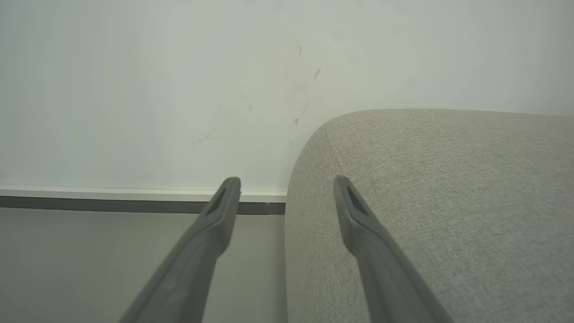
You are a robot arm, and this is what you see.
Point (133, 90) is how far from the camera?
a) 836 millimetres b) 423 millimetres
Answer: b)
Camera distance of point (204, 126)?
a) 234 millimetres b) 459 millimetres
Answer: b)
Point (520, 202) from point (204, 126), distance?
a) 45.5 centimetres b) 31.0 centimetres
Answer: a)
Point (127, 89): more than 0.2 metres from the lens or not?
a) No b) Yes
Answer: b)
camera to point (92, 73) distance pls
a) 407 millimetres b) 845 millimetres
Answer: a)
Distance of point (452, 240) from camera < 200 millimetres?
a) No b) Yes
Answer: b)
